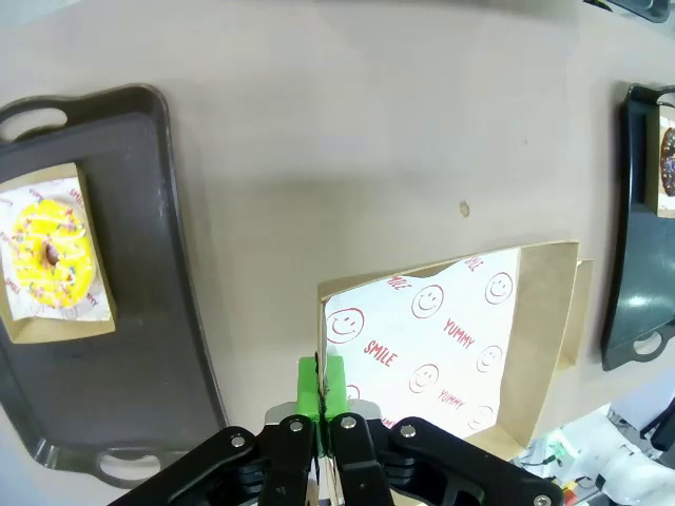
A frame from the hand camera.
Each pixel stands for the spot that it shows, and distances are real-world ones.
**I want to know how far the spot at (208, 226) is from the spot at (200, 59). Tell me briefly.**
roughly 14.6 centimetres

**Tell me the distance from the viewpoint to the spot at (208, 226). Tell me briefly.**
Looks like 32.1 centimetres.

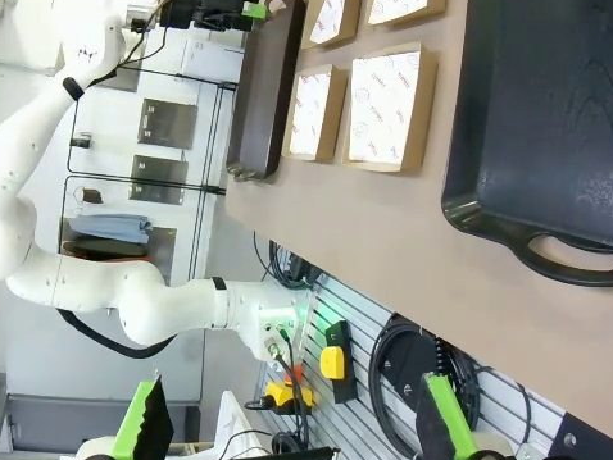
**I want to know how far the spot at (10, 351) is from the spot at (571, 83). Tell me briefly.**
roughly 471.9 centimetres

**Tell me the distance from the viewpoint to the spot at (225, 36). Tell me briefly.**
Looks like 399.5 centimetres.

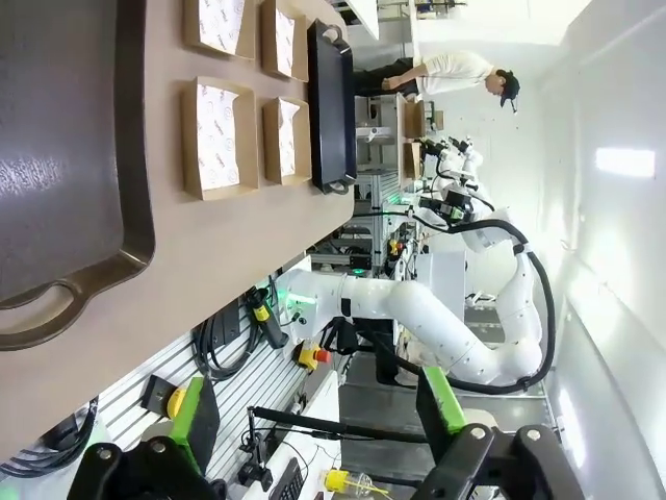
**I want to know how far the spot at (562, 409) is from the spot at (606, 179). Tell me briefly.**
roughly 232.3 centimetres

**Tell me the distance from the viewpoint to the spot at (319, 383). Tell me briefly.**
Looks like 123.9 centimetres.

